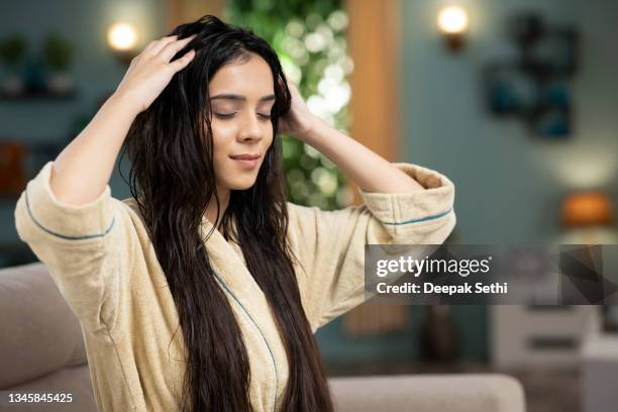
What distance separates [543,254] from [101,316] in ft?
14.6

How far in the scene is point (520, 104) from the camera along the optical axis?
216 inches

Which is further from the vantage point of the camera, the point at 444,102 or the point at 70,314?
the point at 444,102

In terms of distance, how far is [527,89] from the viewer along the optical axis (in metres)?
5.53

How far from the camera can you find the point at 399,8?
18.2 feet

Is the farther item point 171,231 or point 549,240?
point 549,240

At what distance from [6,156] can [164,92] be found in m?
4.77

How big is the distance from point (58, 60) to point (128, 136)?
4.64 metres

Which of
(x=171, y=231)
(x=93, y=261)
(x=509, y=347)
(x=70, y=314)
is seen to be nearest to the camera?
(x=93, y=261)

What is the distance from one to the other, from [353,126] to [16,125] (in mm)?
2205

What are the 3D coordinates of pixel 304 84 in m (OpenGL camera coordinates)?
(-0.03, 0.76, -5.55)

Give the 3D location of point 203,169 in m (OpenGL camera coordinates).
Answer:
(-0.16, 0.06, -1.35)

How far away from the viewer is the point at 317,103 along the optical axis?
5.58m

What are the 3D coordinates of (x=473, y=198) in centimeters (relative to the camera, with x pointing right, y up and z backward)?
(102, 5, -556)

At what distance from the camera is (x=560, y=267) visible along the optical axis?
179cm

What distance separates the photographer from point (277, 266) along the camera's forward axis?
1525 mm

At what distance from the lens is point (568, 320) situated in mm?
5125

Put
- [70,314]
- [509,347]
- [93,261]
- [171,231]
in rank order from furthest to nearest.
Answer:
1. [509,347]
2. [70,314]
3. [171,231]
4. [93,261]

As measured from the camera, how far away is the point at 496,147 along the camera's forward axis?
5535 millimetres

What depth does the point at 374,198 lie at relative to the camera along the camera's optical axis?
160 cm

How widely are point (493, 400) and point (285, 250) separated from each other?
1.81ft

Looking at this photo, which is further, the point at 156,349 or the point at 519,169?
the point at 519,169

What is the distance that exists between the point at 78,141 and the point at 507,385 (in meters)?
1.07
